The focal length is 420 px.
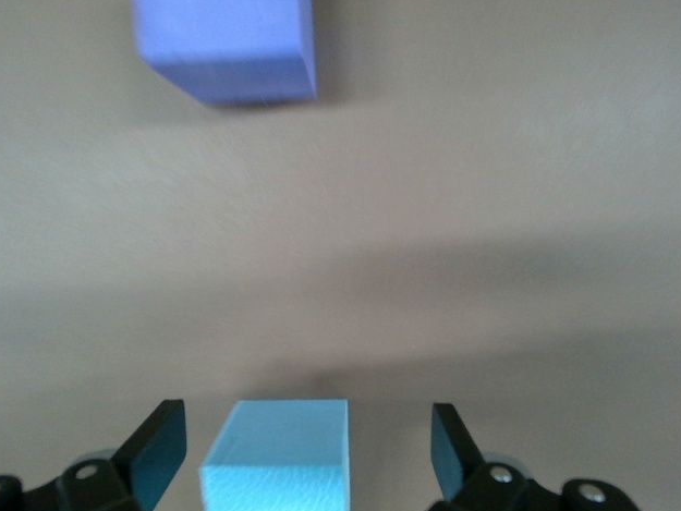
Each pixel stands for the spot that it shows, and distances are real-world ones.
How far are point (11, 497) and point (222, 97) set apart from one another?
16.6 cm

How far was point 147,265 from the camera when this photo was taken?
0.728 ft

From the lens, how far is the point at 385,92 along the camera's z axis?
0.693 feet

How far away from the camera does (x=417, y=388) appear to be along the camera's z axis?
226mm

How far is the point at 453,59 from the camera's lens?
0.686 ft

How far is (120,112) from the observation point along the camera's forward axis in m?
0.214

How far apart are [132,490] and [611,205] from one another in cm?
23.8

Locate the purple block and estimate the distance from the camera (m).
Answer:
(229,44), 0.153 m

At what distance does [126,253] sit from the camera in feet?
0.726

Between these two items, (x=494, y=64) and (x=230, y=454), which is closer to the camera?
(x=230, y=454)

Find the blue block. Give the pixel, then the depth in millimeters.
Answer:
(279, 458), 167 millimeters

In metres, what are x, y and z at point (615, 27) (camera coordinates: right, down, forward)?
(0.135, -0.112, 0.206)

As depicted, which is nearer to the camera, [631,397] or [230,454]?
[230,454]

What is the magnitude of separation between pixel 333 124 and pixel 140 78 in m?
0.101

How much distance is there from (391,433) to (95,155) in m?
0.215

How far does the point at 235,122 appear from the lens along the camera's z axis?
214 millimetres

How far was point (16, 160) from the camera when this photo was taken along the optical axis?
21.7cm

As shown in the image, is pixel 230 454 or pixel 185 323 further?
pixel 185 323

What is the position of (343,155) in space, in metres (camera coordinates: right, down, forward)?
(0.002, -0.051, 0.215)
